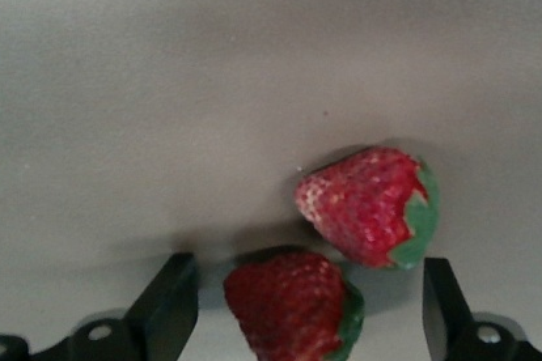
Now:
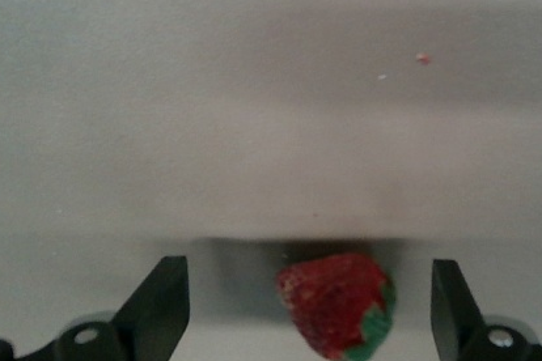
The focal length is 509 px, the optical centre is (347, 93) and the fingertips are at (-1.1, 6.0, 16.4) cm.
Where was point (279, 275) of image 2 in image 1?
[298, 189]
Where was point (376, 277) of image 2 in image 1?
[410, 165]
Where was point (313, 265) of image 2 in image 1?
[334, 169]
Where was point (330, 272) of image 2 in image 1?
[356, 171]
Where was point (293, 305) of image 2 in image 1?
[321, 215]
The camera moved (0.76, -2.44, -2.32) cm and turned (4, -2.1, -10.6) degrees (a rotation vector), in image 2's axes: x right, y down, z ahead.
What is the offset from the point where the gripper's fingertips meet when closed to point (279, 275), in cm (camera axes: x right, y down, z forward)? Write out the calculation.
Match in image 1: (298, 189)
Lens distortion: small
Without the rotation = (298, 189) rotated by (-4, 2.1, 10.6) degrees = (296, 217)
Shift in y = 217 - 275 = -58 px
Pixels from centre = 217 - 93 = 124 px
Depth = (focal length × move down - pixels from centre × move ahead) / shift = (509 × (-2.44) - 124 × (-2.32)) / (-58) = (-1241.96 - (-287.68)) / (-58) = -954.28 / (-58) = 16.5 cm
Right of the camera = (x - centre x) × depth / focal length = (279 - 347) × 16.5 / 509 = -2.2 cm
Down from the camera = (y - centre y) × depth / focal length = (275 - 93) × 16.5 / 509 = 5.9 cm
From the fingertips = (right, down, depth) - fingertips = (-2.2, 5.9, 16.5) - (-1.1, 6.0, 16.4) = (-1.1, -0.1, 0.1) cm
Would the fingertips close on that exact spot? yes
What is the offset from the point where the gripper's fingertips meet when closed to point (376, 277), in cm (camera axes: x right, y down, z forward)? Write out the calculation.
Match in image 1: (410, 165)
Lens distortion: small
Without the rotation = (410, 165) rotated by (-4, 2.1, 10.6) degrees = (412, 214)
Shift in y = 214 - 277 = -63 px
Pixels from centre = 214 - 93 = 121 px
Depth = (focal length × move down - pixels from centre × move ahead) / shift = (509 × (-2.44) - 121 × (-2.32)) / (-63) = (-1241.96 - (-280.72)) / (-63) = -961.24 / (-63) = 15.3 cm
Right of the camera = (x - centre x) × depth / focal length = (376 - 347) × 15.3 / 509 = 0.9 cm
Down from the camera = (y - centre y) × depth / focal length = (277 - 93) × 15.3 / 509 = 5.5 cm
From the fingertips = (right, down, depth) - fingertips = (0.9, 5.5, 15.3) - (-1.1, 6.0, 16.4) = (2.0, -0.5, -1.1) cm
Would the fingertips close on that exact spot? yes
